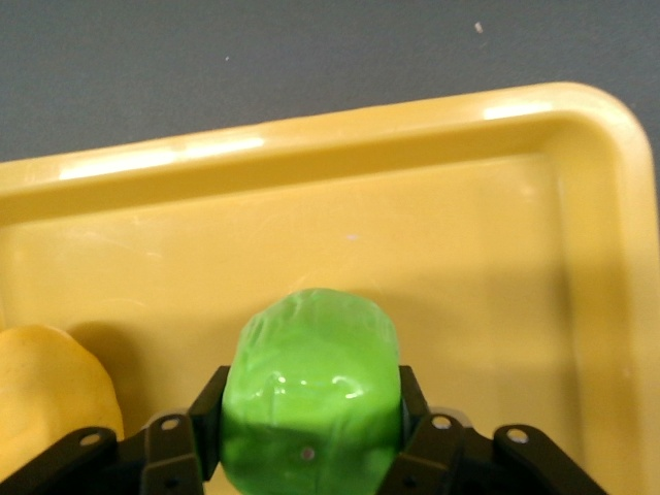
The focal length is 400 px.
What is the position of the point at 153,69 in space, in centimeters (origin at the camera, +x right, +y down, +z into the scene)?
(-9.0, -9.0, 19.8)

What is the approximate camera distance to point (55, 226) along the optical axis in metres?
0.20

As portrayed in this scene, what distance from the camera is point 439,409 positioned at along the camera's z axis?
12.4cm

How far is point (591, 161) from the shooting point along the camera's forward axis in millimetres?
173

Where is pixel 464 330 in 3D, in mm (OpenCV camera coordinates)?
(65, 40, 196)

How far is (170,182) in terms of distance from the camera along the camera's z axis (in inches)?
7.28

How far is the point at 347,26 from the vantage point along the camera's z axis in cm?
19.3

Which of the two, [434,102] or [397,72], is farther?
[397,72]

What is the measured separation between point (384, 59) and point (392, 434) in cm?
16.5

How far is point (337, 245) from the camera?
197mm

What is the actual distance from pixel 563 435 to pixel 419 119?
0.556ft

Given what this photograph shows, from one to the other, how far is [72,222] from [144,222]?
3.8cm

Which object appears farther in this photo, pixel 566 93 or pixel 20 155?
pixel 20 155

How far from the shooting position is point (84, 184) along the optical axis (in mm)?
181

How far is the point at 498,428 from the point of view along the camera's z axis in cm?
10.9

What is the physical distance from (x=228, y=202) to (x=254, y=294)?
48 mm

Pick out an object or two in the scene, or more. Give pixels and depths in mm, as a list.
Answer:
- apple [311,387]: 118 mm
- tray floor [310,155]: 176 mm
- potato [46,387]: 154 mm

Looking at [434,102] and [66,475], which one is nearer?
[66,475]
